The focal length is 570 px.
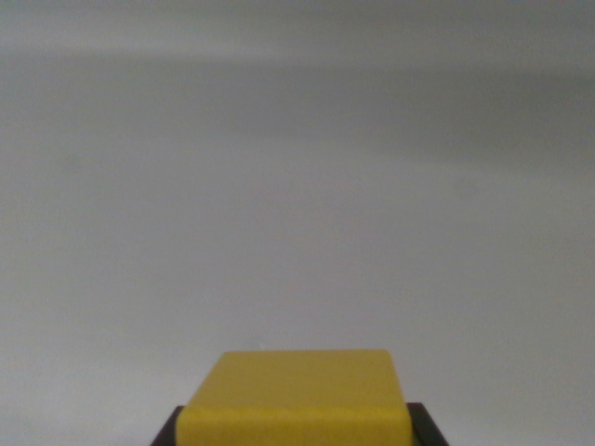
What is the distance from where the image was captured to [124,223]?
0.364 meters

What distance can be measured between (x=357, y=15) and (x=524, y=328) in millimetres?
214

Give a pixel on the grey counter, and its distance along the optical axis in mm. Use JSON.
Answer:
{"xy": [297, 204], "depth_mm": 354}

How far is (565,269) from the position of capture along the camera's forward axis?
0.343 meters

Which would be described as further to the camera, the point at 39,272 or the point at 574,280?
the point at 39,272

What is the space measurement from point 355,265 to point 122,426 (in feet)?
0.609

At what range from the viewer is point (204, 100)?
0.354 m

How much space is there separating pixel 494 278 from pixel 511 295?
0.049 feet

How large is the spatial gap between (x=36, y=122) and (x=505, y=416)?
346mm

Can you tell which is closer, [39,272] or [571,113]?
[571,113]

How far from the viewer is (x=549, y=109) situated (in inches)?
13.25

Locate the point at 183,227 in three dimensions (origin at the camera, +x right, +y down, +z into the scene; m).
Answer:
(-0.075, -0.001, 0.361)

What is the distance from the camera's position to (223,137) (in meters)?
0.355

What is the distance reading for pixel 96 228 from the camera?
366 mm

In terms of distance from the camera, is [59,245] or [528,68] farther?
[59,245]

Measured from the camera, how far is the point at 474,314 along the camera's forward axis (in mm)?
349

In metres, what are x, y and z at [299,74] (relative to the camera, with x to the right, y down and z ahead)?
(-0.001, -0.094, 0.348)

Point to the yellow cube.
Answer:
(297, 395)

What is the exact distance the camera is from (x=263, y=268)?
35.8 cm
